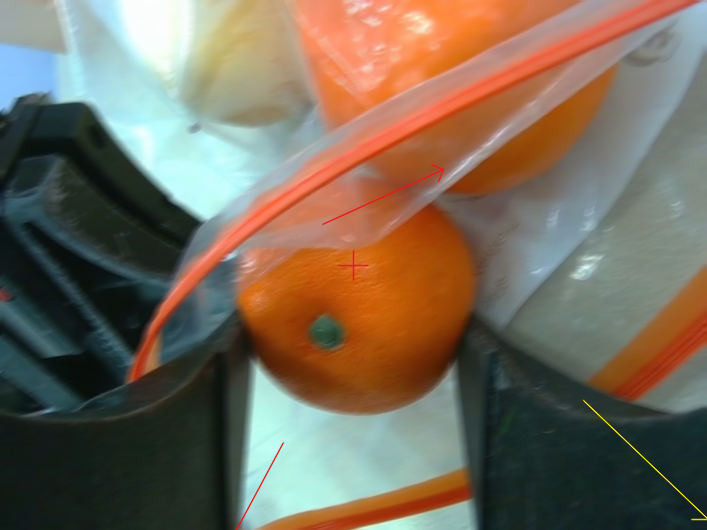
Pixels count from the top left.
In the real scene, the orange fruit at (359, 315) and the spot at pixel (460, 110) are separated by 2.2 inches, point to point.
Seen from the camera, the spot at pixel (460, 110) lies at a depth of 3.2 inches.
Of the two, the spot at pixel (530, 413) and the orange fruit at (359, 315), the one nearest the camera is the spot at pixel (530, 413).
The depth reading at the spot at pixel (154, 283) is 5.2 inches.
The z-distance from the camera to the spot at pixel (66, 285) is 4.7 inches.
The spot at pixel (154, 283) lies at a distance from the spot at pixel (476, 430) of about 4.0 inches.
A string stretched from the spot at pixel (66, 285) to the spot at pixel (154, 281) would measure 0.9 inches.
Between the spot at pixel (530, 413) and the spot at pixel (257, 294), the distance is 3.0 inches.
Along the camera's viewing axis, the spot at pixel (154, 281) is 5.1 inches out.
